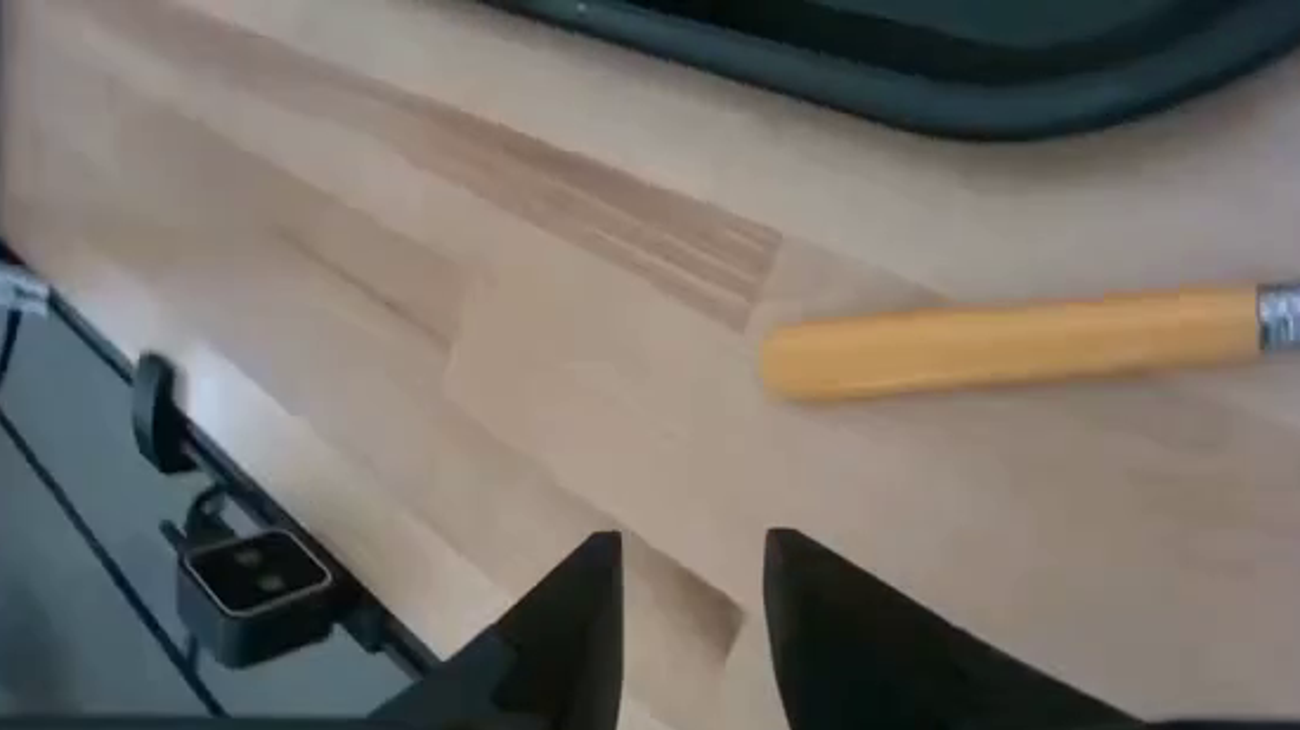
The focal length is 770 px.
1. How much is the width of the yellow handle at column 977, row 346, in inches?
about 0.6 in
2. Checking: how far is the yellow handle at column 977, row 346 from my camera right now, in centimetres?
about 16.0 cm
